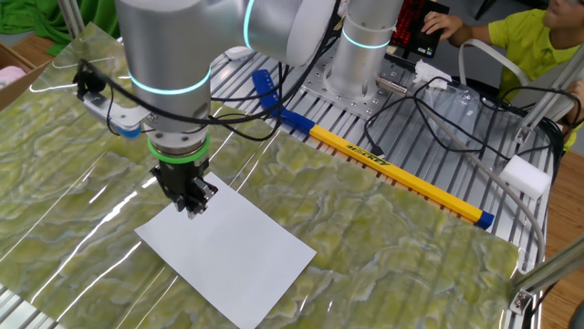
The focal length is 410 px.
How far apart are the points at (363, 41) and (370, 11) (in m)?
0.079
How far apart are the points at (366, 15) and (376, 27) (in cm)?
3.8
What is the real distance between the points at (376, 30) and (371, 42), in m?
0.034
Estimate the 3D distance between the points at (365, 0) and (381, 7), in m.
0.041
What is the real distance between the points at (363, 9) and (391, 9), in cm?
6.3
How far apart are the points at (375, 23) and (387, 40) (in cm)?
7.7
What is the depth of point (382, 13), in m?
0.941
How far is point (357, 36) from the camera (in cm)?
100.2
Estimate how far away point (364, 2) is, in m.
0.939
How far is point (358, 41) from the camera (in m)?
1.011
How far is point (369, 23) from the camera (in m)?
0.964
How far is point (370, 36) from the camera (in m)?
0.989
